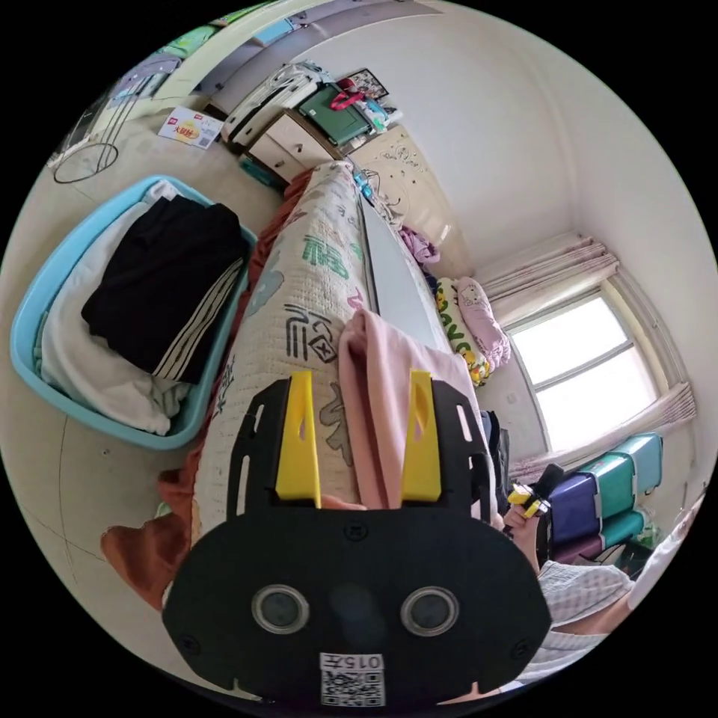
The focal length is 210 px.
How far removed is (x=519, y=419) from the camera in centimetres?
176.8

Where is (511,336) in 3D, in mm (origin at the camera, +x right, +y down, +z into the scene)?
(1899, -373, 2293)

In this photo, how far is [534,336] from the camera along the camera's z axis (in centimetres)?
211.5

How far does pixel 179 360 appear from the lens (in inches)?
11.32

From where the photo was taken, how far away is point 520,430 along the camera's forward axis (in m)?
1.723

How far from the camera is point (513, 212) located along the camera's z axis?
1726 mm

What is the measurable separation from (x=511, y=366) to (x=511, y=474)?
1.153 meters

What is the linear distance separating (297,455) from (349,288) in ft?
1.150

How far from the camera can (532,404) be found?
5.700 feet

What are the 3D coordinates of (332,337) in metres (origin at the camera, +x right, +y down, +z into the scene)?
(-0.041, -0.036, 0.271)

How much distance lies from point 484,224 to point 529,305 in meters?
1.130

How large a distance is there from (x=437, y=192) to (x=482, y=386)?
2.189 m

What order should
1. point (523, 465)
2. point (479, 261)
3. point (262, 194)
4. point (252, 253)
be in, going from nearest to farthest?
point (252, 253) < point (262, 194) < point (523, 465) < point (479, 261)

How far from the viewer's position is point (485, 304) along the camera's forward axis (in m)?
1.789

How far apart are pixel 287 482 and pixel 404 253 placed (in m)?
1.787

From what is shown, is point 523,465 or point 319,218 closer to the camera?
point 319,218

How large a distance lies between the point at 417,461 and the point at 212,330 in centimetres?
45.9

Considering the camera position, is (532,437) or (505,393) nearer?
(532,437)

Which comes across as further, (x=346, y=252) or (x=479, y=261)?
(x=479, y=261)

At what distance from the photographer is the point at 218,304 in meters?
0.390

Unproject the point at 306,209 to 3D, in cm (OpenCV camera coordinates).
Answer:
(-16.0, -43.4, 47.9)

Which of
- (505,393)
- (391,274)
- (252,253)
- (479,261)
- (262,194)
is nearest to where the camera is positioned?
(252,253)

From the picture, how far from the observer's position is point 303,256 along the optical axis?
0.324 meters
